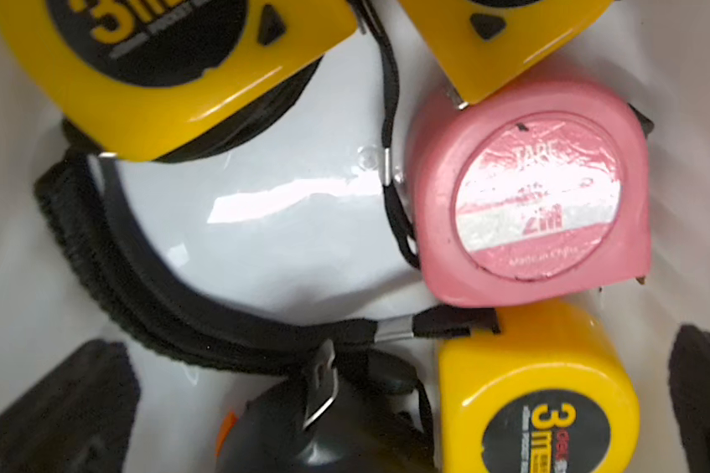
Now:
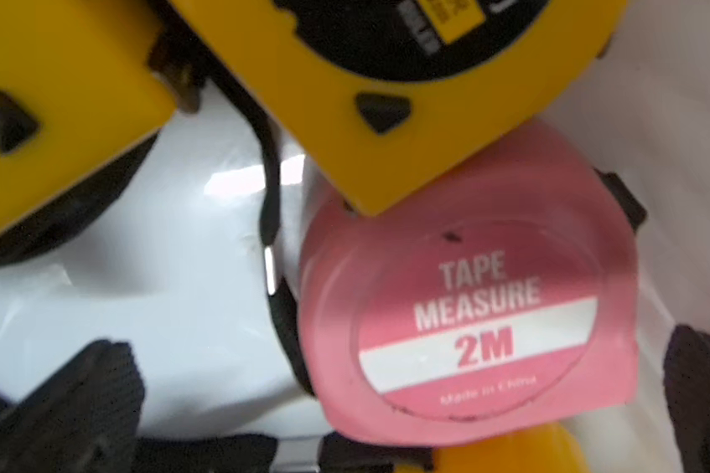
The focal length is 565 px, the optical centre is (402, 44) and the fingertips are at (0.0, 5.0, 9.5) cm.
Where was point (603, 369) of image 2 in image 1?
[625, 244]
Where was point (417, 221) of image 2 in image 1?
[499, 114]
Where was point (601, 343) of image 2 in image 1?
[624, 222]
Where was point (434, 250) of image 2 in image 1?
[510, 136]
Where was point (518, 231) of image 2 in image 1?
[565, 126]
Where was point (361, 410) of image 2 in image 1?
[453, 267]
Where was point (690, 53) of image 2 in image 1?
[679, 12]
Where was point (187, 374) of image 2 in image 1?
[308, 266]
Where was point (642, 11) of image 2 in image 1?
out of view
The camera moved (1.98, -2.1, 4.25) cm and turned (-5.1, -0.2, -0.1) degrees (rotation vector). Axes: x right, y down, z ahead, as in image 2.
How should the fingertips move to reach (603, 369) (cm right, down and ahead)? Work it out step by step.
In image 1: (625, 244)
Lens distortion: small
With the camera's turn undone = (625, 244) rotated by (5.1, 0.2, 0.1) degrees = (621, 190)
Disparity in y = 190 - 369 = -179 px
Pixels from centre = 190 - 44 = 146 px
Depth = (focal length × move down - pixels from centre × move ahead) / disparity = (565 × (-2.1) - 146 × 4.25) / (-179) = (-1186.5 - 620.5) / (-179) = -1807 / (-179) = 10.1 cm
Right of the camera ≈ 3.6 cm
Down from the camera ≈ 5.4 cm
From the fingertips = (right, down, depth) - fingertips = (3.6, 5.4, 10.1) - (0.0, 5.0, 9.5) = (3.6, 0.4, 0.6) cm
Between the fingers? maybe
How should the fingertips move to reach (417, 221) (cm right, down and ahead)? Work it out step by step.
In image 1: (499, 114)
Lens distortion: small
With the camera's turn undone = (499, 114) rotated by (5.1, 0.2, 0.1) degrees = (500, 64)
Disparity in y = 64 - 221 = -157 px
Pixels from centre = 64 - 44 = 20 px
Depth = (focal length × move down - pixels from centre × move ahead) / disparity = (565 × (-2.1) - 20 × 4.25) / (-157) = (-1186.5 - 85) / (-157) = -1271.5 / (-157) = 8.1 cm
Right of the camera ≈ 0.2 cm
Down from the camera ≈ 2.4 cm
From the fingertips = (right, down, depth) - fingertips = (0.2, 2.4, 8.1) - (0.0, 5.0, 9.5) = (0.2, -2.6, -1.4) cm
Between the fingers? no
